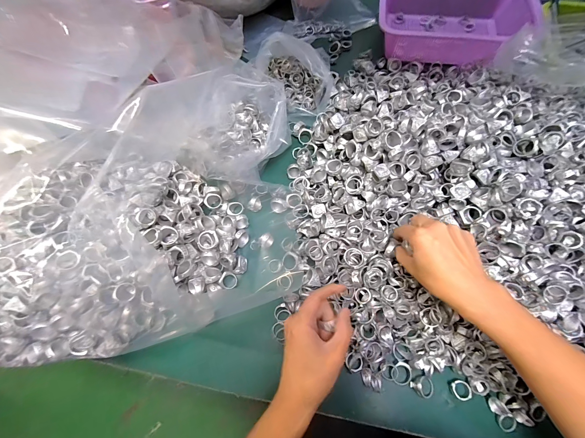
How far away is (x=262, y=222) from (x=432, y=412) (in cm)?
33.9

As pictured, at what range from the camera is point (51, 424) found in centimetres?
92.0

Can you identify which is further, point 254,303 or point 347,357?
point 254,303

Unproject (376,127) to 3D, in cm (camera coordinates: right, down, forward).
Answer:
(12.5, -13.6, 40.3)

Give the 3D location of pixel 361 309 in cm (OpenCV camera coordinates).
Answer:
(9.0, 11.7, 35.2)

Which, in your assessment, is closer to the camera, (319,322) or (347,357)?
(319,322)

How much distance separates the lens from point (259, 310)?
1.248 ft

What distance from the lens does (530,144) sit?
0.375 metres

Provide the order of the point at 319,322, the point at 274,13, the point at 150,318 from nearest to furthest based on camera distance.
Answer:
the point at 319,322
the point at 150,318
the point at 274,13

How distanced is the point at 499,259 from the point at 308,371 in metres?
0.263

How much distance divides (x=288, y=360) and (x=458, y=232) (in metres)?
0.224

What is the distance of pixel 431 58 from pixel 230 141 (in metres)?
0.477

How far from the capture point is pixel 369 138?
0.398 meters

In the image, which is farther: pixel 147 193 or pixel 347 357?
pixel 147 193

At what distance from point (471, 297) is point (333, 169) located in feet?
0.836

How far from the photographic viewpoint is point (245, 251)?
0.424m

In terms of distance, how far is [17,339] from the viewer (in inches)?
13.72

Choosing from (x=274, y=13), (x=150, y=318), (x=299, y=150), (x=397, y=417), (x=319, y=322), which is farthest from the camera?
(x=274, y=13)

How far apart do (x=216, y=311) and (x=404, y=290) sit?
10.03 inches

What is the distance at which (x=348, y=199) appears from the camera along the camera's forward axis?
1.305ft

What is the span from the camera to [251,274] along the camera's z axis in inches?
16.07

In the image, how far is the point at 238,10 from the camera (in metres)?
0.607

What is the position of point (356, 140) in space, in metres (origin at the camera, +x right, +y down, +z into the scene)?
(0.096, -0.118, 0.410)
